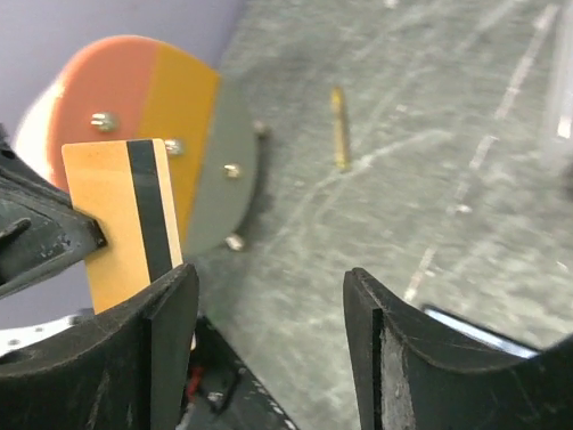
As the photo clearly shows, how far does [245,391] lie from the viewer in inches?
19.46

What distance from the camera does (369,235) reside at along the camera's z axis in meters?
0.430

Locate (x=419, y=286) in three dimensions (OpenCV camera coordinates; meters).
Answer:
(0.112, 0.061, 0.377)

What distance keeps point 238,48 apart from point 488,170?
48.4 centimetres

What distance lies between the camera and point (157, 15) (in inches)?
27.25

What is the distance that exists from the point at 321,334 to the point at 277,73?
360 millimetres

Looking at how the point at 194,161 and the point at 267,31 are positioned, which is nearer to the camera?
the point at 194,161

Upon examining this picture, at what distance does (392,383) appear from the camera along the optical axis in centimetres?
8.3

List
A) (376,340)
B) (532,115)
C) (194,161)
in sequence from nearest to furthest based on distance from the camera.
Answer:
(376,340) < (532,115) < (194,161)

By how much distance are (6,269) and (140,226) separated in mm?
78

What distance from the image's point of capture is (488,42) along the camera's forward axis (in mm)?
390

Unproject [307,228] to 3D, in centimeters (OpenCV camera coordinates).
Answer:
(2.2, 1.5, 49.4)

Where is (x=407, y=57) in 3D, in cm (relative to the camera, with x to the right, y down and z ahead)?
(12.2, -15.9, 45.3)

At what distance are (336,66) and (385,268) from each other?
25.6cm

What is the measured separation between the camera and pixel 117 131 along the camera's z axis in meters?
0.444

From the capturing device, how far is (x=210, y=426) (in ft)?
1.702

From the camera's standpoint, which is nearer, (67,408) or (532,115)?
(67,408)

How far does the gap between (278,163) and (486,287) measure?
0.301m

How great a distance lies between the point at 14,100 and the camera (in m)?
0.625

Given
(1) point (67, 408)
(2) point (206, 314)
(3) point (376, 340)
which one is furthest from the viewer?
(2) point (206, 314)

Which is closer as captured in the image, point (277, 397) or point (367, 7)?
point (277, 397)

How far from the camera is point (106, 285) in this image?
19.0 centimetres

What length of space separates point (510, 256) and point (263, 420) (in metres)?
0.296
